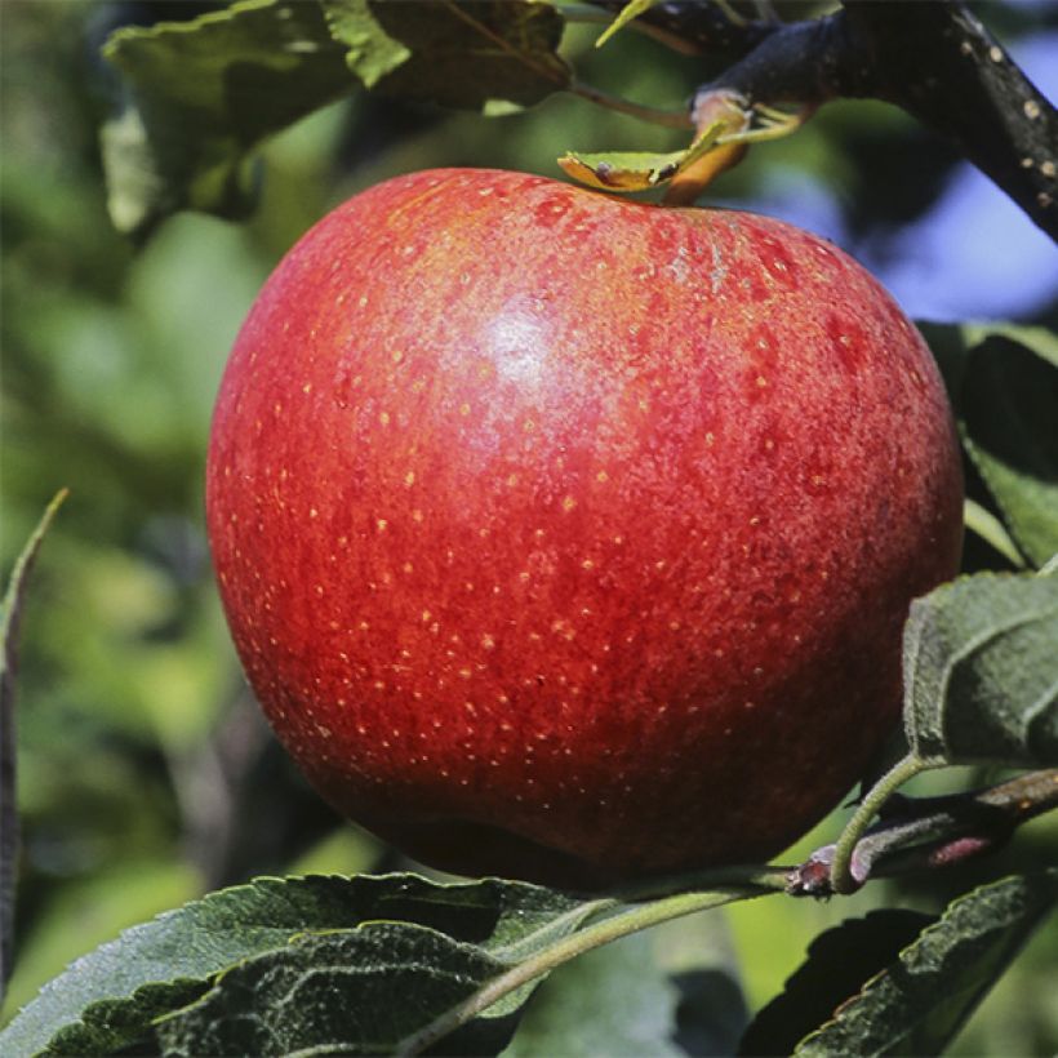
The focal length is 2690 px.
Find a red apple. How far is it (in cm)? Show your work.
Pixel: (574, 520)
Edges: (218, 407), (899, 628)
Apparent size = sqrt((899 - 218)**2 + (628 - 407)**2) = 716 px
Actual size ~ 7.5 cm
Distance from the camera = focal length * actual size / apparent size = 2690 * 7.5 / 716 = 28.2 cm
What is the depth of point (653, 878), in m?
0.29
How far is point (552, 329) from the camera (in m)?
0.28
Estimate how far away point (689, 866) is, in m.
0.30
